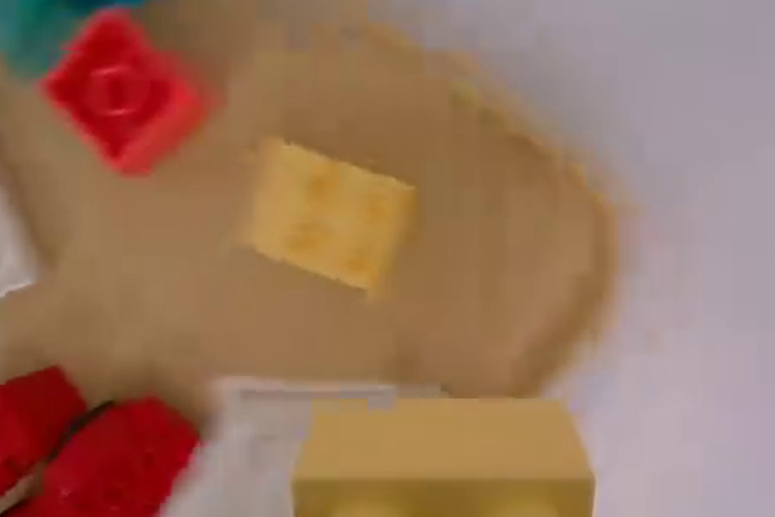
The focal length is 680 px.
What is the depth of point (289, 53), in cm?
20.5
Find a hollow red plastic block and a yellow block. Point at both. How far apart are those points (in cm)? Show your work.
Hollow red plastic block: at (128, 94), depth ≈ 19.1 cm
Yellow block: at (328, 216), depth ≈ 19.2 cm
Offset across the image ≈ 6.6 cm
Depth offset = 19.2 - 19.1 = 0.1 cm
Total distance = sqrt(offset across the image^2 + depth offset^2) = sqrt(6.6^2 + 0.1^2) = 6.6 cm
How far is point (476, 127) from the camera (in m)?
0.20
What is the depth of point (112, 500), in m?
0.20
